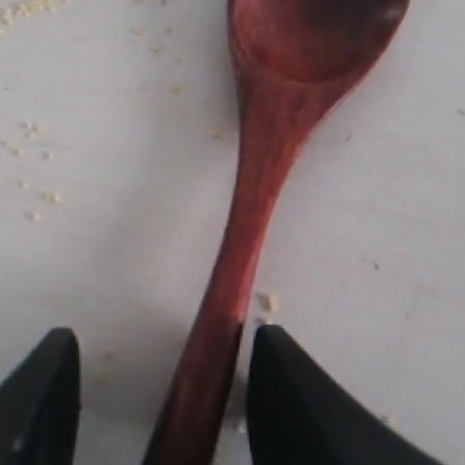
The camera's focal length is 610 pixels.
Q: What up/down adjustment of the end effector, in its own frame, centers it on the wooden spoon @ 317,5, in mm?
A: Up: 66 mm
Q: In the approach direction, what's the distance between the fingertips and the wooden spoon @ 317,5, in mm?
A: Approx. 53 mm
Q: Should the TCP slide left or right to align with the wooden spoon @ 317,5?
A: Right
